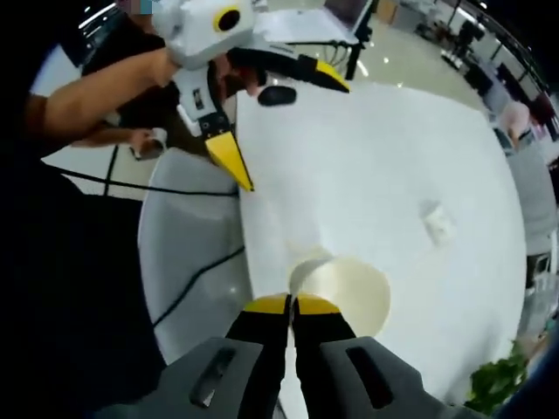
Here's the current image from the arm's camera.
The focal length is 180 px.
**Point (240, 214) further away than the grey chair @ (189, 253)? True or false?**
True

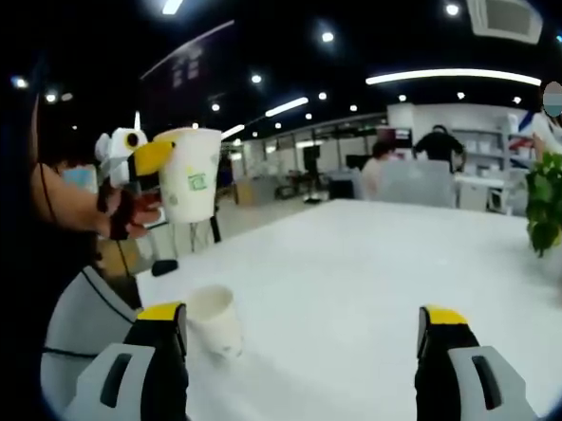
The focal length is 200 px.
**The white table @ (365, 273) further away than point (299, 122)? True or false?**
False

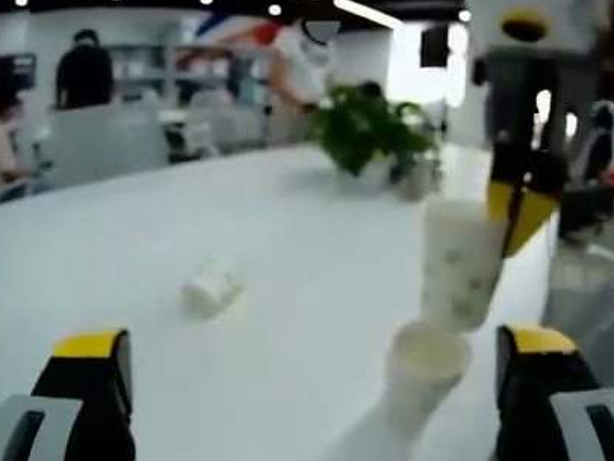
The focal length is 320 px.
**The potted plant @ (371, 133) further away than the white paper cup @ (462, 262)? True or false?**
True

